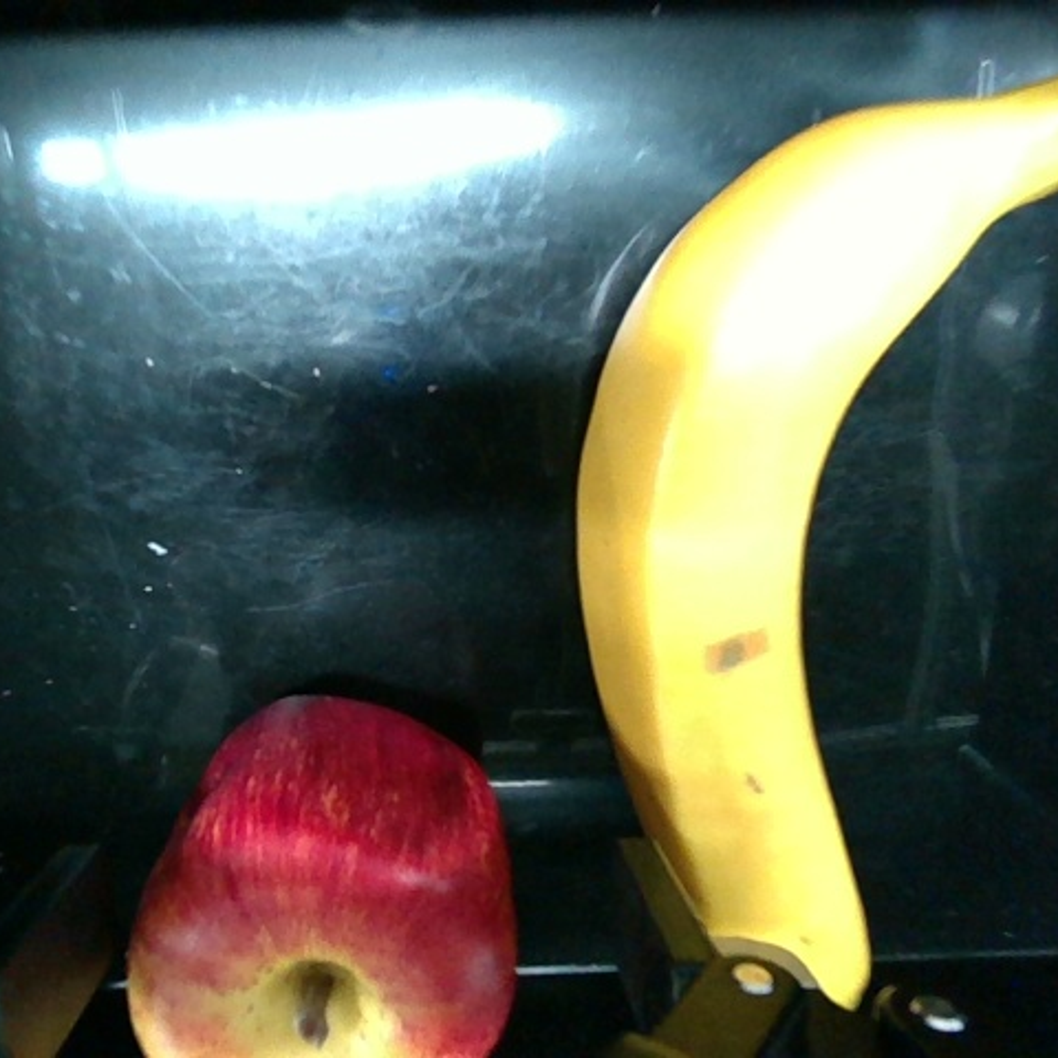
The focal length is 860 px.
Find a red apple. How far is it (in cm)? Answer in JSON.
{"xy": [320, 904], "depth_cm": 13.4}
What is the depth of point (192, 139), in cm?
15.5
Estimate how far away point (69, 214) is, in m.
0.159
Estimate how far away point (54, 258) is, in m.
0.162
